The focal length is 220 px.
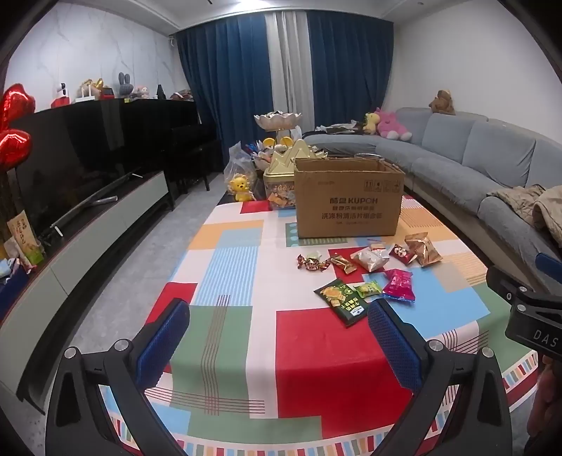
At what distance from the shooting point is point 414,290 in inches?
12.19

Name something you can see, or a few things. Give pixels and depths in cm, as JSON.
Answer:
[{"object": "pink packet", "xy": [399, 285], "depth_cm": 29.4}, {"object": "dark green packet", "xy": [342, 298], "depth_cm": 30.8}, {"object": "patterned tablecloth", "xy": [309, 343], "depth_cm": 26.0}, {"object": "open cardboard box", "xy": [348, 200], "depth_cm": 41.5}, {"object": "gold packet", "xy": [423, 249], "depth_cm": 35.4}, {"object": "gold-lidded candy tin", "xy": [281, 179], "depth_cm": 56.8}]

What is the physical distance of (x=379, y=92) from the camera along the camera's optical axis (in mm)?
2262

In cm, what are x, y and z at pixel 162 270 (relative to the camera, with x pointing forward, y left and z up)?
(107.9, 65.2, -18.0)

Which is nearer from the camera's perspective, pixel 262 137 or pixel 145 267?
pixel 145 267

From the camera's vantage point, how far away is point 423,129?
69.98 inches

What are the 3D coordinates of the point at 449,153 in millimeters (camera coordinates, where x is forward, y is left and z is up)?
(1383, -1544, 770)

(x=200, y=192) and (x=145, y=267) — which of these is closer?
(x=145, y=267)

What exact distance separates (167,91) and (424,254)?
3221 mm

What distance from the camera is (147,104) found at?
4.603 ft

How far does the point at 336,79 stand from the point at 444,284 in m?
2.96

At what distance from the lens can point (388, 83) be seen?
7.213 ft

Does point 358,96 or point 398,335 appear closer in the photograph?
point 398,335

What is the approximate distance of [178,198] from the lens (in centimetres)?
212.2

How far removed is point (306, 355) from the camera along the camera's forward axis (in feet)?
0.80

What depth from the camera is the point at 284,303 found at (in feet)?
1.07

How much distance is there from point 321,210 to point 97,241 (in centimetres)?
120.7

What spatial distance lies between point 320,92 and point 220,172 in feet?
5.78
